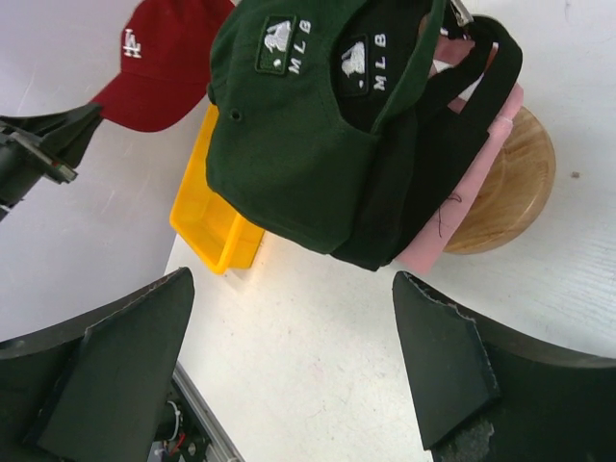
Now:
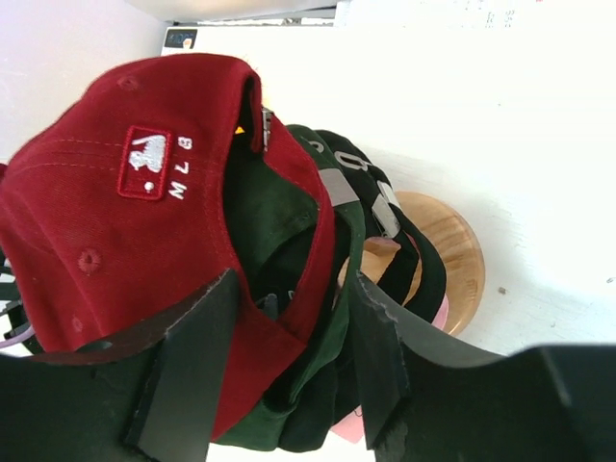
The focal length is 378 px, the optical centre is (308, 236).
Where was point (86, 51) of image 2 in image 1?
hidden
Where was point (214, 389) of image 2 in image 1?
on the gripper
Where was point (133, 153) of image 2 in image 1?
moved
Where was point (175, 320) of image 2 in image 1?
on the gripper
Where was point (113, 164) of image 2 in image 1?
moved
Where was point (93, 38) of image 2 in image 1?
hidden
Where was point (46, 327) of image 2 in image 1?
moved
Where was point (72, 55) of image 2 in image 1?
hidden
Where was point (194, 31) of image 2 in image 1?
hidden
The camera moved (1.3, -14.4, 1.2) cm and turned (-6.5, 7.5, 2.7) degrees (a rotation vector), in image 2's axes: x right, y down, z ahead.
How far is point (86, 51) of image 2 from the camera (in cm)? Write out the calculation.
In image 1: hidden, so can't triangulate
Depth ≈ 67.3 cm
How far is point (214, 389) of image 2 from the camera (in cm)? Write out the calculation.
In image 1: it moves with the camera, so can't triangulate
Depth ≈ 11.1 cm
